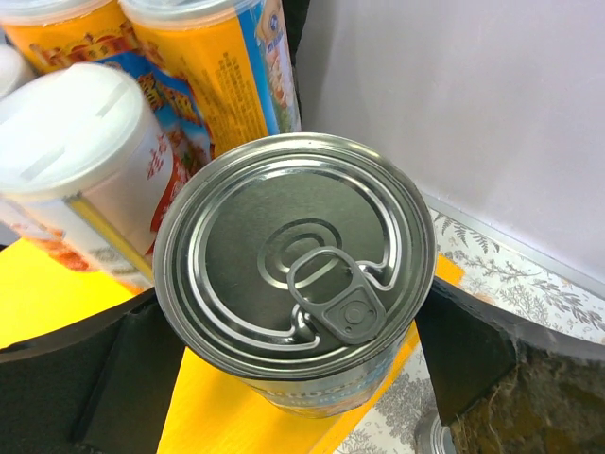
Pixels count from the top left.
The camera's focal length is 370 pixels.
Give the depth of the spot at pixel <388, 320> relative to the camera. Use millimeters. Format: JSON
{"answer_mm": 99}
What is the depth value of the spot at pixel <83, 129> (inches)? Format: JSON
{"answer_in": 5.3}
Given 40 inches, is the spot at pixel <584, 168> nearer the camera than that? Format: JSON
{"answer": true}
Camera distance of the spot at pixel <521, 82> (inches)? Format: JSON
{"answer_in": 16.9}
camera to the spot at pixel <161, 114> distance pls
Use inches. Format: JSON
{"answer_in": 8.1}
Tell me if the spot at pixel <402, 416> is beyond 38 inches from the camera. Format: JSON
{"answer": false}
